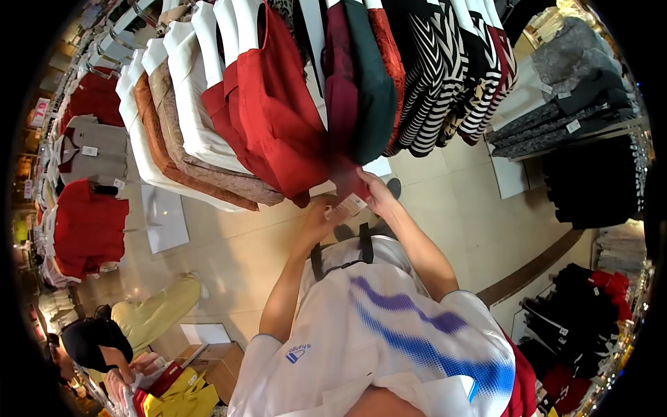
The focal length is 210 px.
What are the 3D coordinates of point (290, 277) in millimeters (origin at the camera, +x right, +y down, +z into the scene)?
(-96, 132, 413)

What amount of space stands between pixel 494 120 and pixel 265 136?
216.1 cm

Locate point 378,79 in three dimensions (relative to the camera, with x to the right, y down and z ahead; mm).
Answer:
(50, -163, 223)

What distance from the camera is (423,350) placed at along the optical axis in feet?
0.646

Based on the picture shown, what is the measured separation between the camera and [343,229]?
1333 millimetres

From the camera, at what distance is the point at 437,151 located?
4.719 feet

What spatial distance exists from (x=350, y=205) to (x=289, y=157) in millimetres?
210

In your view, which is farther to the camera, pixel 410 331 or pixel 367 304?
pixel 367 304

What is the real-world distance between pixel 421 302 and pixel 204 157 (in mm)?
439

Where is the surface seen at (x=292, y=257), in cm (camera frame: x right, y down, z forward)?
(-9.1, 9.1, 42.0)

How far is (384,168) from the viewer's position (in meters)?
1.367

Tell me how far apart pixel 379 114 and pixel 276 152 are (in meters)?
0.151

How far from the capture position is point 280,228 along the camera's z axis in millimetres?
1194

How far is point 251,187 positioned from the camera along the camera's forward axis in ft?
1.680

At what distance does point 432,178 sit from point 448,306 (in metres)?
1.370

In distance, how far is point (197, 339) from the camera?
144.5 centimetres

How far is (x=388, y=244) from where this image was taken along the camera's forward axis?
1.933 ft

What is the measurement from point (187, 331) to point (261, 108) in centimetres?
225.1

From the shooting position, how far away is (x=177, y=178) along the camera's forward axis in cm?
32.9
